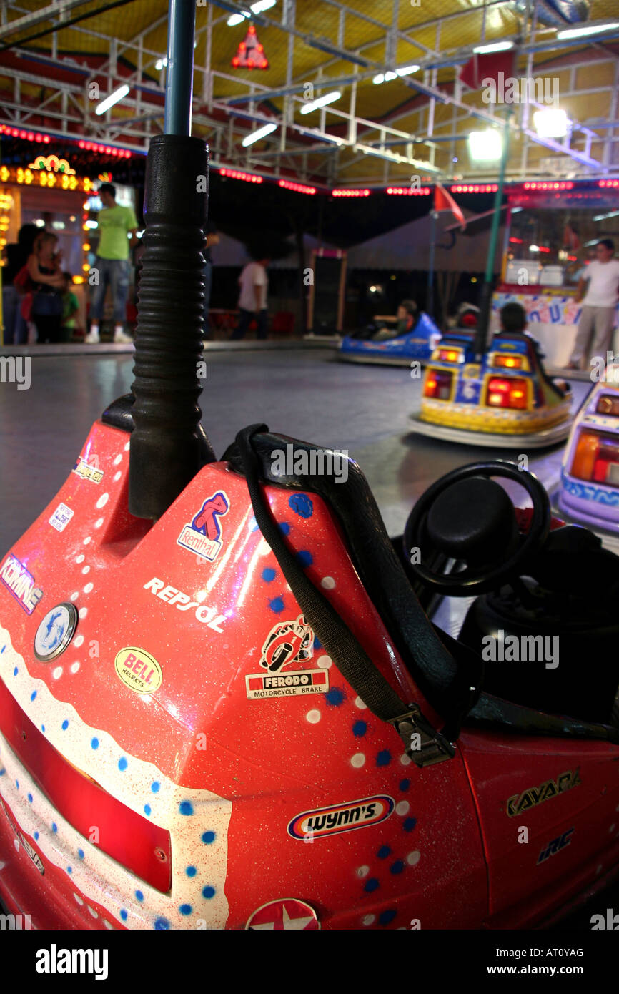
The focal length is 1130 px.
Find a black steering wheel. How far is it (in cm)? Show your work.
Position in the image: (476, 527)
Endpoints: (412, 571), (540, 483)
Apparent size = sqrt((540 - 412)^2 + (571 - 483)^2) = 155 px
Physical size: about 29.0 cm
Distance from the camera = focal length * physical size / apparent size = 1130 * 29.0 / 155 = 211.4 cm
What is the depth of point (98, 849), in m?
1.708
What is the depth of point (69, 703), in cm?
175.7
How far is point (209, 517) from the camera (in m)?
1.721
